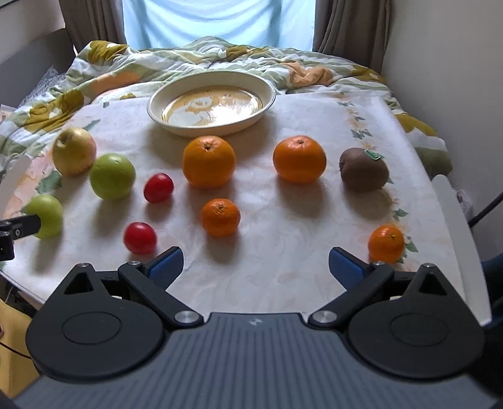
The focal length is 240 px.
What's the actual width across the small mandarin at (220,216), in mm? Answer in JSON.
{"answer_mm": 35}
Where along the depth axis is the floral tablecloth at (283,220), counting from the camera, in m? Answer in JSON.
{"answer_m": 0.225}
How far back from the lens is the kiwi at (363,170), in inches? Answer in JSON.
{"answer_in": 9.0}
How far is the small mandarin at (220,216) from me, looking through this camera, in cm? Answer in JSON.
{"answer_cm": 19.7}
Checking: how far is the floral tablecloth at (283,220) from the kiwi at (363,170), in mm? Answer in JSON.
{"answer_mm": 102}
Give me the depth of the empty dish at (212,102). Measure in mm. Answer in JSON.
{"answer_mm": 358}
